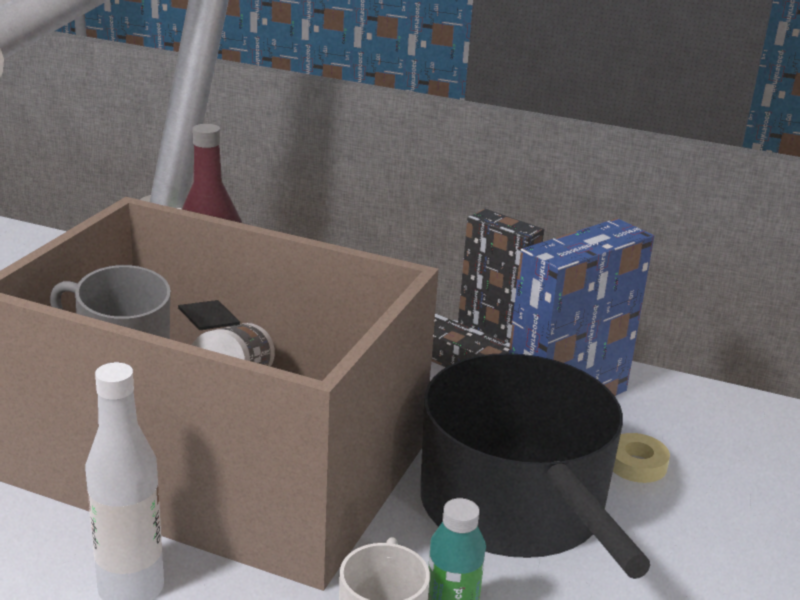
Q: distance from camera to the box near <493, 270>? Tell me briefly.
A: It's 1.39 m away.
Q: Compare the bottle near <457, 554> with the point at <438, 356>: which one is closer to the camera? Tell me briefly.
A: The nearer one is the bottle near <457, 554>.
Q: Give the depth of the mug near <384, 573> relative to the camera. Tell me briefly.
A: Roughly 0.98 m from the viewpoint.
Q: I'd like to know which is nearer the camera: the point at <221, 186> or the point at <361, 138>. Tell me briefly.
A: It's the point at <221, 186>.
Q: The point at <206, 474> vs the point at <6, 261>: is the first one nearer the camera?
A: Yes.
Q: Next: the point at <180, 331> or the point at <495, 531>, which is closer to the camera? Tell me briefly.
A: The point at <495, 531> is nearer.
